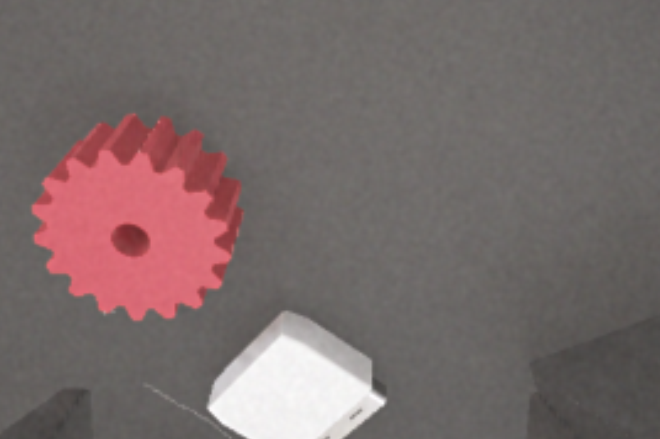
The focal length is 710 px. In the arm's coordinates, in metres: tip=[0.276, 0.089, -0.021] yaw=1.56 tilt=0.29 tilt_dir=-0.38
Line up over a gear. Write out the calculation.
Gear: pixel (146, 198)
Going straight down, the gripper lands at: (333, 191)
Gap right in the picture ≈ -0.040 m
Gap up in the picture ≈ 0.007 m
Picture right, in the arm's axes = (cos(yaw), sin(yaw)) = (cos(1.56), sin(1.56)) = (0.011, 1.000)
Picture up, in the arm's axes = (-sin(yaw), cos(yaw)) = (-1.000, 0.011)
Move = gap right × picture right + gap up × picture up = -0.040 × (0.011, 1.000) + 0.007 × (-1.000, 0.011) = (-0.007, -0.040) m
Goal = tip + move = (0.276, 0.089) + (-0.007, -0.040) = (0.269, 0.049) m
Distance to move = √((-0.007)² + (-0.040)²) = 0.041 m
Lined up to begin with (within 0.02 m)? 0.041 ≥ 0.02, so no
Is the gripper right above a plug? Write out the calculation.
Plug: pixel (296, 390)
Going straight down, the gripper lands at: (333, 191)
Gap right in the picture ≈ -0.007 m
Gap up in the picture ≈ -0.054 m
Picture right, in the arm's axes = (cos(yaw), sin(yaw)) = (cos(1.56), sin(1.56)) = (0.011, 1.000)
Picture up, in the arm's axes = (-sin(yaw), cos(yaw)) = (-1.000, 0.011)
Move = gap right × picture right + gap up × picture up = -0.007 × (0.011, 1.000) + (-0.054) × (-1.000, 0.011) = (0.054, -0.008) m
Goal = tip + move = (0.276, 0.089) + (0.054, -0.008) = (0.330, 0.081) m
Distance to move = √(0.054² + (-0.008)²) = 0.055 m
Lined up (within 0.02 m)? 0.055 ≥ 0.02, so no
